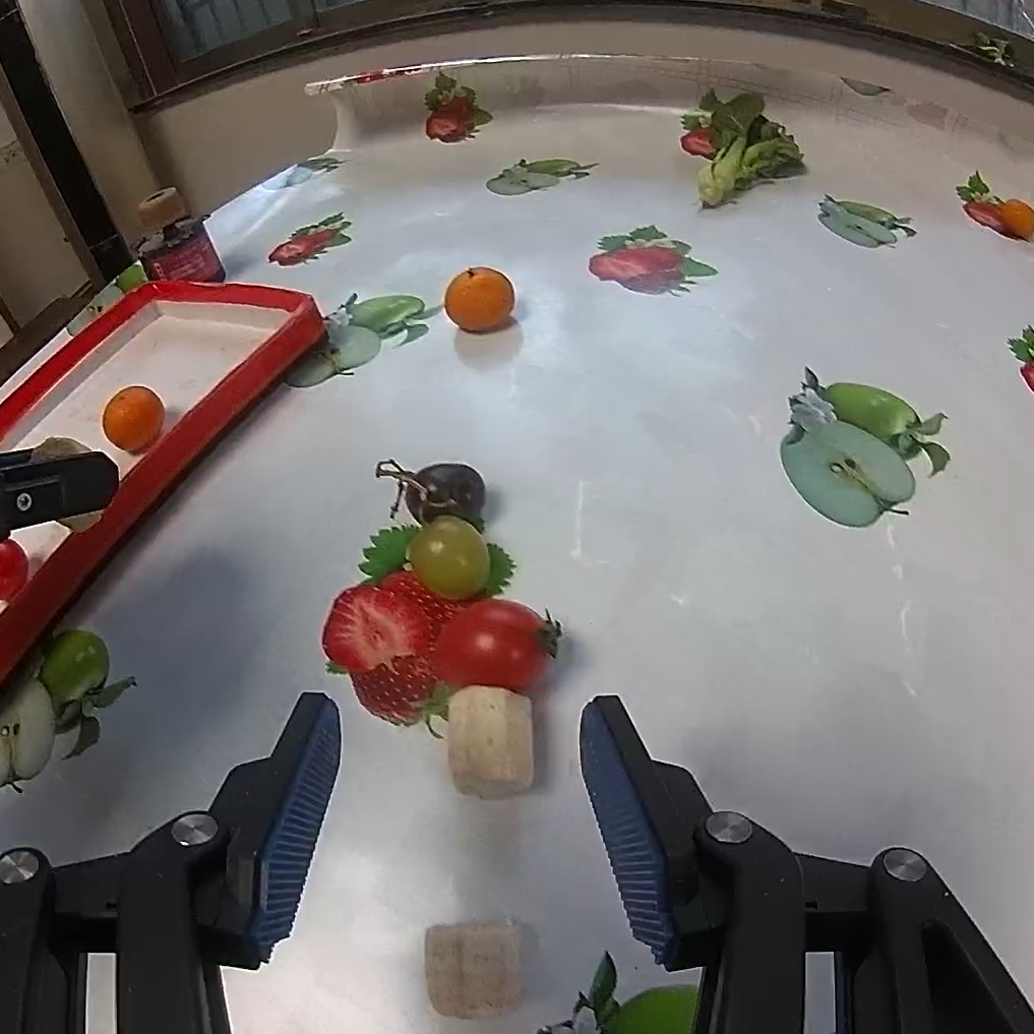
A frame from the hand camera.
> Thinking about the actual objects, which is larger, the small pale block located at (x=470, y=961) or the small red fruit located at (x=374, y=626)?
the small red fruit
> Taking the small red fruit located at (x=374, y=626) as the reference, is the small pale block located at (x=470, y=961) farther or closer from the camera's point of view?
closer
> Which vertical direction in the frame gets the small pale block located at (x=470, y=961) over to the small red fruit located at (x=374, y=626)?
up
